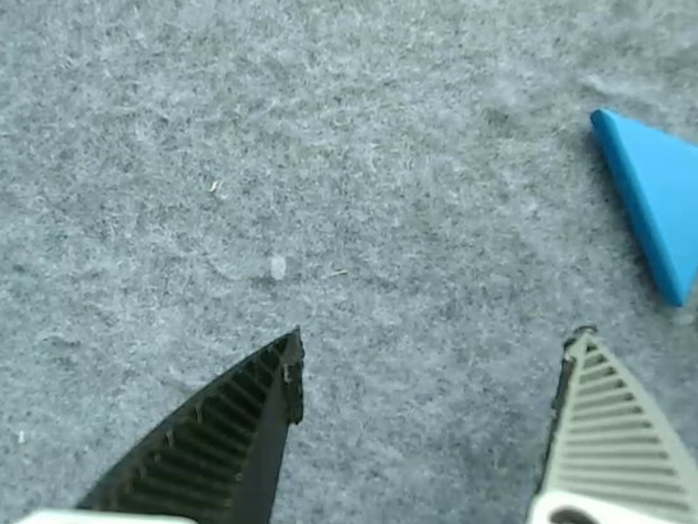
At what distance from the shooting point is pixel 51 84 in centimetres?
14.6

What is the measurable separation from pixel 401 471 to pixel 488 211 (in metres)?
0.07

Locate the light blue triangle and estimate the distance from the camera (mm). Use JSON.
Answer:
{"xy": [666, 200], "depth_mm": 129}

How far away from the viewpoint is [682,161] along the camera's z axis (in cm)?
12.9

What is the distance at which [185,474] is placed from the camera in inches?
3.44

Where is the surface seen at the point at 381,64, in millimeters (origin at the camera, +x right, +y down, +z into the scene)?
(8, -48, 141)

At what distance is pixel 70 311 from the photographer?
147 millimetres

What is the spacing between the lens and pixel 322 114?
0.14 m

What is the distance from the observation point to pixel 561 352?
0.14m

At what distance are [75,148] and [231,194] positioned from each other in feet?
0.14

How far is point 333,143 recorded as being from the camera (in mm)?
142

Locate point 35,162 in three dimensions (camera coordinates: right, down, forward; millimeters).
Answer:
(-81, -26, 147)

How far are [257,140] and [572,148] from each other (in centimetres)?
7.6

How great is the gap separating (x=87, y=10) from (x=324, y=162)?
7.2 cm

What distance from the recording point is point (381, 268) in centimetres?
14.2

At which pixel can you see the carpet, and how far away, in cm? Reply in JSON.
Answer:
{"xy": [181, 148], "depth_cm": 14.4}
